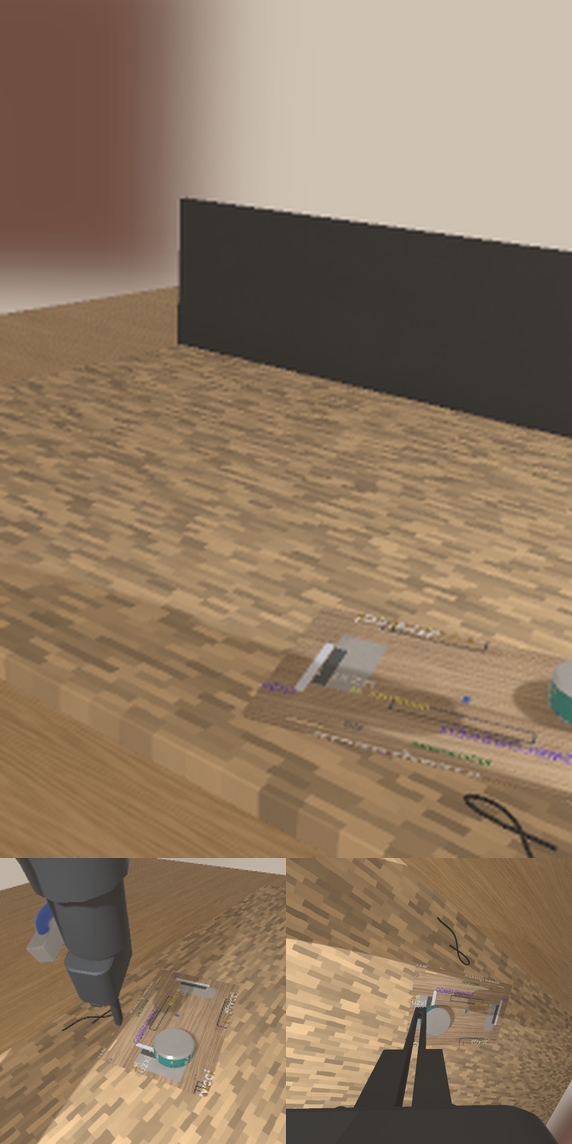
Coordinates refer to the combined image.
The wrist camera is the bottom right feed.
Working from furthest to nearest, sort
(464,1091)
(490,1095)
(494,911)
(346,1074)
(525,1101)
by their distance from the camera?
(494,911) → (525,1101) → (490,1095) → (464,1091) → (346,1074)

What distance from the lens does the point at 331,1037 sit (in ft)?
0.871

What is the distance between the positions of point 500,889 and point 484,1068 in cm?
164.4

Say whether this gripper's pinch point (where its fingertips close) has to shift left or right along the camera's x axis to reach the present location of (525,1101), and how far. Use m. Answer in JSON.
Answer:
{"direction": "right", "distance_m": 0.571}

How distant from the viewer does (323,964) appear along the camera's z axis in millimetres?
234

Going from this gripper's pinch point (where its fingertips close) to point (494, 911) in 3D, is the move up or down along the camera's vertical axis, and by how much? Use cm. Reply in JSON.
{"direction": "up", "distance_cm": 94.6}

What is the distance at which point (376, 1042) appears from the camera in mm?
302

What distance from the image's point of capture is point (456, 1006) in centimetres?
36.1

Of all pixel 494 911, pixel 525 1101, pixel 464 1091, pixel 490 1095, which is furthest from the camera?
pixel 494 911

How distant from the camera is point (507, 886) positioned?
1.168m

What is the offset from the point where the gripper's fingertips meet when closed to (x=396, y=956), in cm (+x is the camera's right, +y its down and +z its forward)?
(-6.8, -12.1, 11.4)

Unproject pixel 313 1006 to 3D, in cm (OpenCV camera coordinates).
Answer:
(-24.8, 1.2, 24.3)

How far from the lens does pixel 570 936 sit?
1664 millimetres

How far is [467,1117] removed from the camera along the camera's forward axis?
0.029 metres

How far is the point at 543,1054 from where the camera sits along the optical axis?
1.982ft

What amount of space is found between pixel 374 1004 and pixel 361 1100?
0.856 feet

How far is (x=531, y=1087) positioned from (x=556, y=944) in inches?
79.11

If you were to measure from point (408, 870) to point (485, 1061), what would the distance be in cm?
64.1

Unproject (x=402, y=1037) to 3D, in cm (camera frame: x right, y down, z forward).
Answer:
(-7.7, 10.5, 32.4)

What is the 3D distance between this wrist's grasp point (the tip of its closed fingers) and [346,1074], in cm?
30.3

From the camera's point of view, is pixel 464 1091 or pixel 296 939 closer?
pixel 296 939

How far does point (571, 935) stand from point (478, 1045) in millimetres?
2537

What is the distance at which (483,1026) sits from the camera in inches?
16.44

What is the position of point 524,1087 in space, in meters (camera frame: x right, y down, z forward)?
(0.516, 0.469, 0.613)

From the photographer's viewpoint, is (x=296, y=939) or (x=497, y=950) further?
(x=497, y=950)

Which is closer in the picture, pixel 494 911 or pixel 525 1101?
pixel 525 1101

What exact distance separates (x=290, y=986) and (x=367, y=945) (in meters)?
0.170
